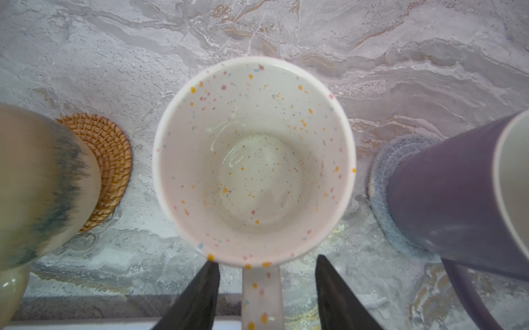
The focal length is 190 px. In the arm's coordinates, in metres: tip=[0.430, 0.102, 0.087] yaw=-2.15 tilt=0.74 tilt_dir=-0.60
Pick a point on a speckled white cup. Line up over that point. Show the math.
Speckled white cup: pixel (255, 159)
Spot straight below the gripper: (266, 267)
Error right in the image ~ -0.009 m
Error up in the image ~ 0.072 m
Image right, in the arm's axes = (cos(yaw), sin(yaw)) = (cos(-2.15), sin(-2.15)) = (-0.547, -0.837)
Image up, in the arm's axes = (-sin(yaw), cos(yaw)) = (0.837, -0.547)
Move = error right * image right + error up * image up = -0.009 * (-0.547, -0.837) + 0.072 * (0.837, -0.547) = (0.065, -0.032) m
New position = tip + move = (0.430, 0.102) + (0.065, -0.032) = (0.495, 0.070) m
Distance to move = sqrt(0.065**2 + (-0.032)**2) = 0.072 m
Lined up already (within 0.02 m)? 0.072 >= 0.02, so no
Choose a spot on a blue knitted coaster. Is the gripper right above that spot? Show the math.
Blue knitted coaster: pixel (384, 171)
Spot straight below the gripper: (266, 267)
Error right in the image ~ 0.113 m
Error up in the image ~ 0.064 m
Image right, in the arm's axes = (cos(yaw), sin(yaw)) = (cos(-2.15), sin(-2.15)) = (-0.547, -0.837)
Image up, in the arm's axes = (-sin(yaw), cos(yaw)) = (0.837, -0.547)
Move = error right * image right + error up * image up = 0.113 * (-0.547, -0.837) + 0.064 * (0.837, -0.547) = (-0.008, -0.130) m
New position = tip + move = (0.430, 0.102) + (-0.008, -0.130) = (0.422, -0.028) m
Distance to move = sqrt((-0.008)**2 + (-0.130)**2) = 0.130 m
Lined up (within 0.02 m)? 0.130 >= 0.02, so no
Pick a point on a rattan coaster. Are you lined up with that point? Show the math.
Rattan coaster: pixel (110, 159)
Spot straight below the gripper: (266, 267)
Error right in the image ~ -0.145 m
Error up in the image ~ 0.072 m
Image right, in the arm's axes = (cos(yaw), sin(yaw)) = (cos(-2.15), sin(-2.15)) = (-0.547, -0.837)
Image up, in the arm's axes = (-sin(yaw), cos(yaw)) = (0.837, -0.547)
Move = error right * image right + error up * image up = -0.145 * (-0.547, -0.837) + 0.072 * (0.837, -0.547) = (0.140, 0.082) m
New position = tip + move = (0.430, 0.102) + (0.140, 0.082) = (0.570, 0.184) m
Distance to move = sqrt(0.140**2 + 0.082**2) = 0.162 m
Lined up (within 0.02 m)? 0.162 >= 0.02, so no
